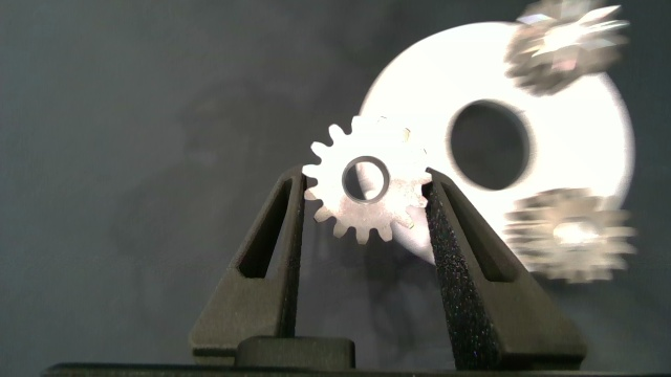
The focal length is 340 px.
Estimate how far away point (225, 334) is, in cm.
6.4
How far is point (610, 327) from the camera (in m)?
0.179
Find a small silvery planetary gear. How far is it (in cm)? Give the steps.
Location: (379, 145)
Edges: (362, 117), (371, 228)
Apparent span = √((371 − 362)² + (228 − 117)²) = 111 px
Physical span ≈ 3.6 cm
Depth = focal length × physical span ÷ apparent span = 340 × 3.6 ÷ 111 = 11.0 cm
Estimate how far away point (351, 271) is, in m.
0.188
